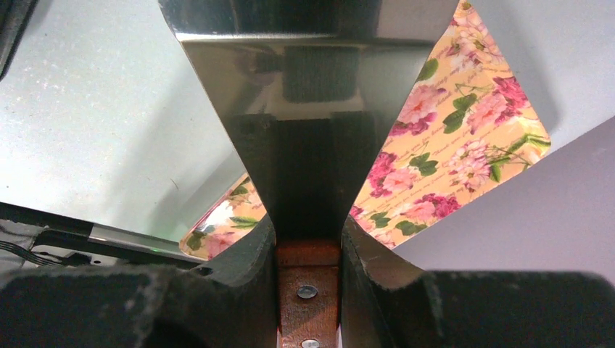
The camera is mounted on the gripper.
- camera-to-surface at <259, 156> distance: 7.6 cm
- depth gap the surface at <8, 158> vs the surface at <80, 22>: 5.1 cm
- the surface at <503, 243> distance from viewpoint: 36.7 cm
